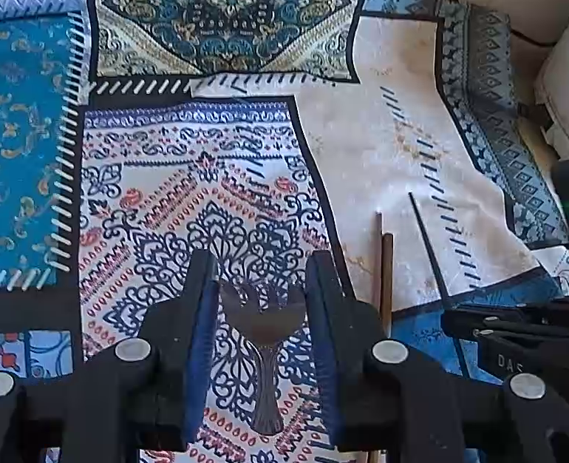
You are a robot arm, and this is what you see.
### Out of pixel column 154, row 126 and pixel column 260, row 440, which is closer in?
Pixel column 260, row 440

### Is pixel column 508, row 287 in front of pixel column 169, row 269, as seen from the camera? True or false?
False

### How do pixel column 7, row 300 and pixel column 308, row 145 compare, which is closer to the camera?
Pixel column 7, row 300

